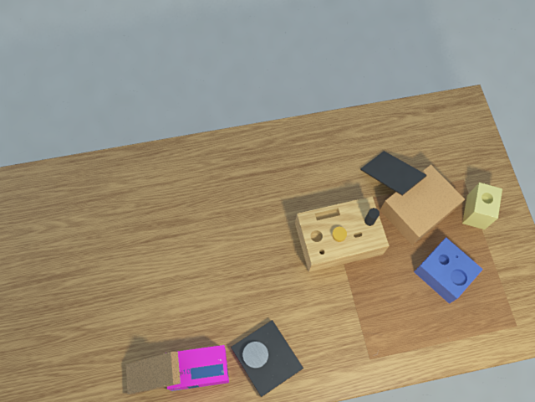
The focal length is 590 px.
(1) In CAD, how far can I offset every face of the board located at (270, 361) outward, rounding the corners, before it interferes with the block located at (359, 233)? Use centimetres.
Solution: 11.6
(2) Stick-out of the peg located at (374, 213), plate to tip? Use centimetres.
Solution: 4.3
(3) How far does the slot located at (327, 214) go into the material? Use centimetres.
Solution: 1.3
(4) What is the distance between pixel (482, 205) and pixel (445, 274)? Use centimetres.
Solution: 15.0
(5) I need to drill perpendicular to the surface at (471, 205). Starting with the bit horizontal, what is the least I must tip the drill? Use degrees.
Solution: 1
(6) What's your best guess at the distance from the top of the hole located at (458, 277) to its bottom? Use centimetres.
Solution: 1.0
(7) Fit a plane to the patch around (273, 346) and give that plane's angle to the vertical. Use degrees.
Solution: 90
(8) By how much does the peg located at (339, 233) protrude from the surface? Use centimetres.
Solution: 1.0
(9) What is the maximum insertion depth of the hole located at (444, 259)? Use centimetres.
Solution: 1.4
